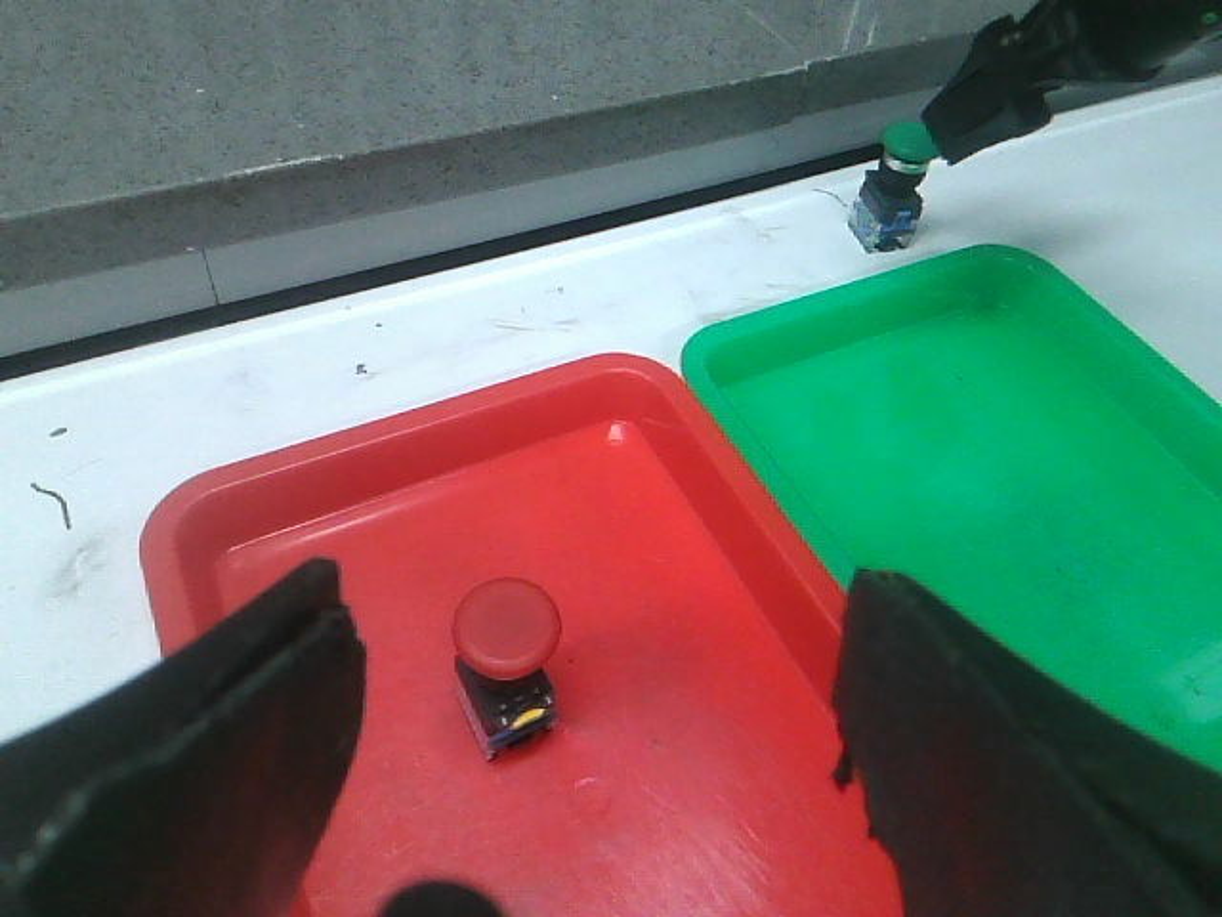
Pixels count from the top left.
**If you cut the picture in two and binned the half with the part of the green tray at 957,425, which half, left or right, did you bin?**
right

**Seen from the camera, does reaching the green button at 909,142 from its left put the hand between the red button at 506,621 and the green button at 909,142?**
yes

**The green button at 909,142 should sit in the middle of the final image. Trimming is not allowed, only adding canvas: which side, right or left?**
right

